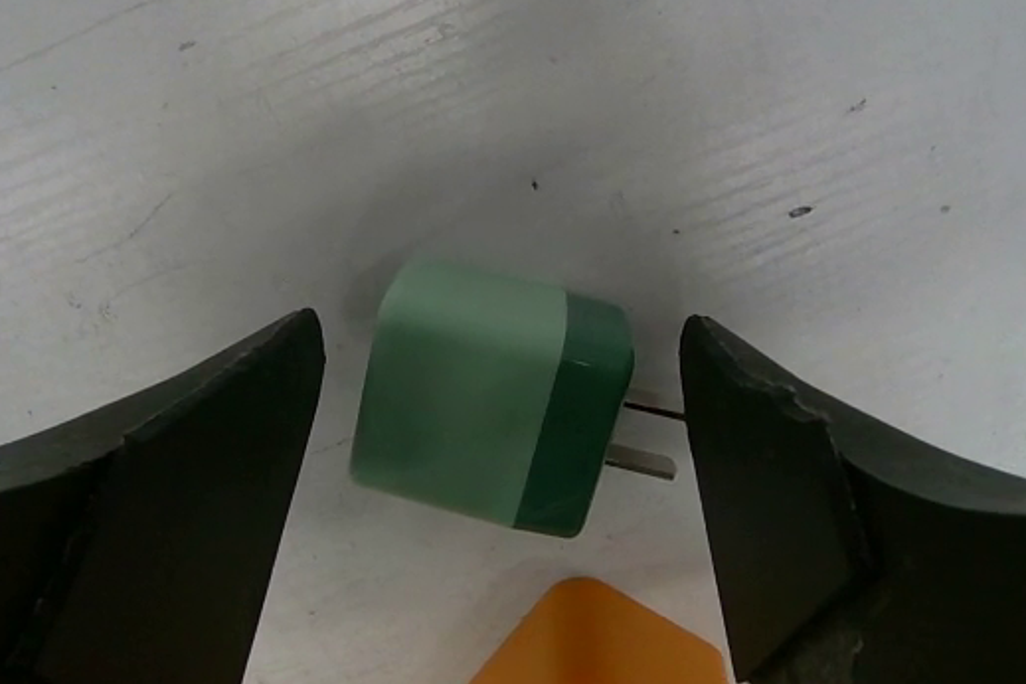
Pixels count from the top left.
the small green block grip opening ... 4.3 cm.
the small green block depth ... 13.2 cm.
